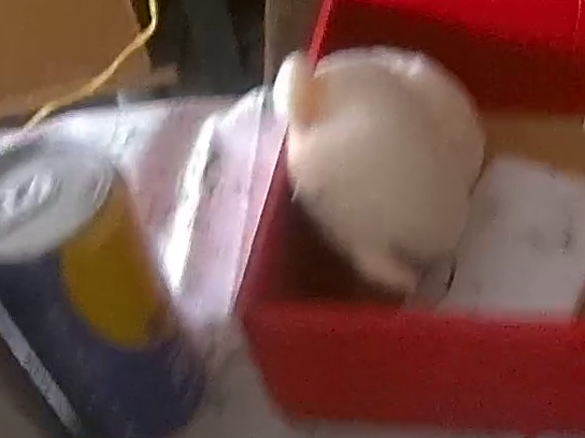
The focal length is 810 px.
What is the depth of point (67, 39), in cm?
62.1
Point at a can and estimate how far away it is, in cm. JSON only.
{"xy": [46, 223], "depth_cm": 21.2}
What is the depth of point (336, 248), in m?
0.269
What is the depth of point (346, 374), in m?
0.255
